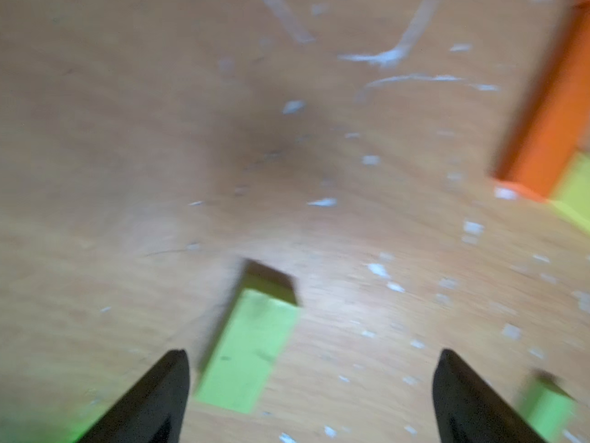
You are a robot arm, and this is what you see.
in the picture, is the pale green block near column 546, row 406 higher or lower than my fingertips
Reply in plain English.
In the picture, the pale green block near column 546, row 406 appears lower than the fingertips.
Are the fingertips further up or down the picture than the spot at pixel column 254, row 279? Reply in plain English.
In the picture, the fingertips appear further down.
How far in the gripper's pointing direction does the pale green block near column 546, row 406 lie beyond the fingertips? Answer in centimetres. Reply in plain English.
Moving straight along its axis, the tool tip reaches the level of the pale green block near column 546, row 406 after 5.6 cm.
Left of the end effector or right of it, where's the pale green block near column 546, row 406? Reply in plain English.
With the gripper as reference, the pale green block near column 546, row 406 sits to the right.
